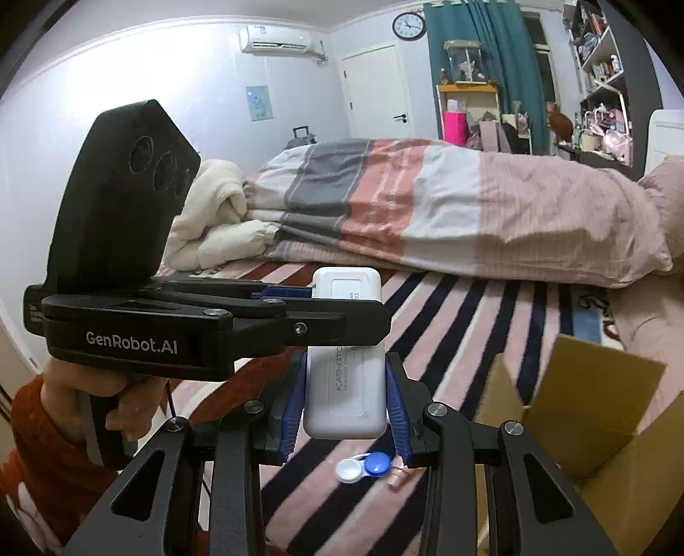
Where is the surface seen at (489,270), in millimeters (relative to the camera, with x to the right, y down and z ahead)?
(290, -43, 455)

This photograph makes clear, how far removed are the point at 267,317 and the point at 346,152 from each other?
0.723 meters

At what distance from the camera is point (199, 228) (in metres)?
0.726

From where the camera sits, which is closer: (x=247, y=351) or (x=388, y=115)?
(x=247, y=351)

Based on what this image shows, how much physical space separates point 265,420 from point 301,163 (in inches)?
30.81

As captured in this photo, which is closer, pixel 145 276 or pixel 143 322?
pixel 143 322

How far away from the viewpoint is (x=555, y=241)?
35.2 centimetres

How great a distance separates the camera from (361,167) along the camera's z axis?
0.658 meters

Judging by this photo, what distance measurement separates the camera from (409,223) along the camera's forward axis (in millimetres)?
547

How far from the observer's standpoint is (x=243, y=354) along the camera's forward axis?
2.79 inches

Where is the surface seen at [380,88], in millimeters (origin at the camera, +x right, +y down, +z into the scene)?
(481, -2467, 2473)

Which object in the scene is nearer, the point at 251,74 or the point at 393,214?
the point at 393,214

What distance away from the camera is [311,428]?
100 millimetres

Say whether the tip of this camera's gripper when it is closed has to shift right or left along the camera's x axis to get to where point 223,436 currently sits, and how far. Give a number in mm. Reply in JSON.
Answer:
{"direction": "left", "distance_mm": 35}

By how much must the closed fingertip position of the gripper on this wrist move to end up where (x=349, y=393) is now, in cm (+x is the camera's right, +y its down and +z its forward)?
(0.2, 0.5, -2.7)

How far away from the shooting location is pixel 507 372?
0.160m

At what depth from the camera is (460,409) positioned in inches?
11.36

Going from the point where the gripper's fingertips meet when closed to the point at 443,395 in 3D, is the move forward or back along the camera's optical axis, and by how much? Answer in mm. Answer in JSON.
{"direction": "forward", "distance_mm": 184}

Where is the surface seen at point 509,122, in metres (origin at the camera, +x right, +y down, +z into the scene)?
(1.564, -1.572, 1.686)

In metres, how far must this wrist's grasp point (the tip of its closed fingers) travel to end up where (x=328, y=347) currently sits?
0.023

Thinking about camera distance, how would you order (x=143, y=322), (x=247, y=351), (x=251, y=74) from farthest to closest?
(x=251, y=74) → (x=247, y=351) → (x=143, y=322)

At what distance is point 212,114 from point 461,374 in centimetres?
260.9

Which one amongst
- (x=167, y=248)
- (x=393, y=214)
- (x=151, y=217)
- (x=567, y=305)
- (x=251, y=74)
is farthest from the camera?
(x=251, y=74)

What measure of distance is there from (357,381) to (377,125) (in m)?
3.467

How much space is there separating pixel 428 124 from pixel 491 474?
320.1cm

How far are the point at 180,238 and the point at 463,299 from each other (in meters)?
0.807

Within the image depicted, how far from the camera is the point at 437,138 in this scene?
2454 millimetres
